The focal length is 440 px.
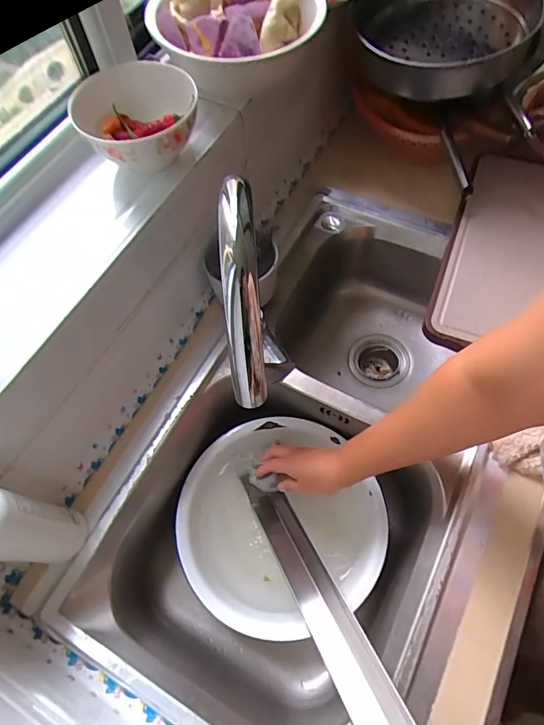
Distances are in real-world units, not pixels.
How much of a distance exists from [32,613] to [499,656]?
20.49 inches

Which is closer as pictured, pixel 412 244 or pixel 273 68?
pixel 273 68

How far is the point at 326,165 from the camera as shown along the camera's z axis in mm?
770

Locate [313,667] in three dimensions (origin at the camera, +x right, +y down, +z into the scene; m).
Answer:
(0.056, 0.418, 0.592)

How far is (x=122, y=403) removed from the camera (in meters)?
0.604

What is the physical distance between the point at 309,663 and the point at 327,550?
147mm

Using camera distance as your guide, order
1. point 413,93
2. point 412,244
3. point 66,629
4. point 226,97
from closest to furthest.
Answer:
point 66,629 < point 226,97 < point 413,93 < point 412,244

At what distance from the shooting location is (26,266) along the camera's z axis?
1.887 ft

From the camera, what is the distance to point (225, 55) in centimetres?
50.5

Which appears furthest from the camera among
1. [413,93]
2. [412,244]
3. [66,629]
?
[412,244]

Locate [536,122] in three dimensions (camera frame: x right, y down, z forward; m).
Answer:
(0.386, -0.350, 0.642)

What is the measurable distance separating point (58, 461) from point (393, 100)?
0.712 m

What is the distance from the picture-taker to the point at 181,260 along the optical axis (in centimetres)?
60.3

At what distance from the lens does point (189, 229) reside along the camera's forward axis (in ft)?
1.851

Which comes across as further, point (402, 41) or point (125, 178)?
point (402, 41)

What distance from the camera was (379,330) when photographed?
810 millimetres

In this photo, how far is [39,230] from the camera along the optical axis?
1.825 ft

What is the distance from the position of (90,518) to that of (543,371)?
1.712 ft

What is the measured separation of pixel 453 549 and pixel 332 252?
18.72 inches

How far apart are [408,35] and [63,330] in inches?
26.83

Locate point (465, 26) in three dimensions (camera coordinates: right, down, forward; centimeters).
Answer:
(29.6, -51.3, 67.4)

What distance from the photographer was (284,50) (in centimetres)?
50.2

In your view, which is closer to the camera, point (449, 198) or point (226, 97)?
point (226, 97)
